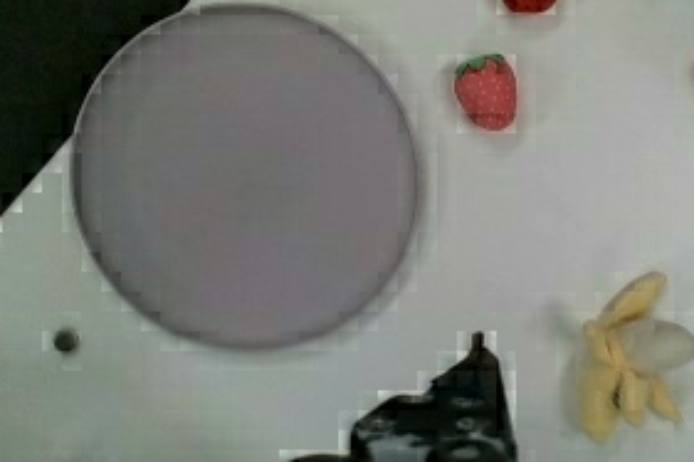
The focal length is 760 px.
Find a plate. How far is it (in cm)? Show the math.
Pixel: (245, 179)
Edges: (245, 6), (245, 347)
Size in the image = 347 - 6 = 341 px
Real size: about 25.1 cm
Depth = focal length * real size / size in the image = 760 * 25.1 / 341 = 55.9 cm
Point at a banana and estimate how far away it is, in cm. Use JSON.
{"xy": [628, 357], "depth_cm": 57.9}
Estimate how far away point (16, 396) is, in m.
0.574
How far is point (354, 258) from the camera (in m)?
0.568
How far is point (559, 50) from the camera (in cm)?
59.0
